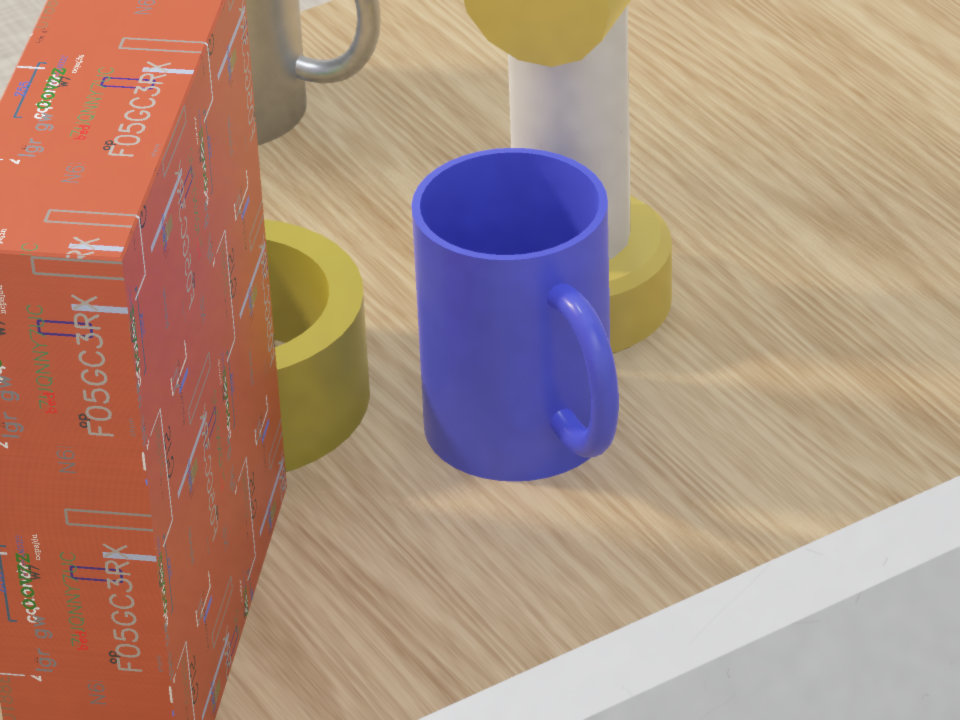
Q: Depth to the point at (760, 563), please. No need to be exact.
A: 1.3 m.
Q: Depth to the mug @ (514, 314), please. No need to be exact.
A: 1.3 m.
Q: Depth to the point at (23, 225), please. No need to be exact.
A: 1.1 m.
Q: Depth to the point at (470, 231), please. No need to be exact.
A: 1.4 m.
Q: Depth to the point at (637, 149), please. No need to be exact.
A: 1.5 m.
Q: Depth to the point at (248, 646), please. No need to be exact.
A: 1.3 m.
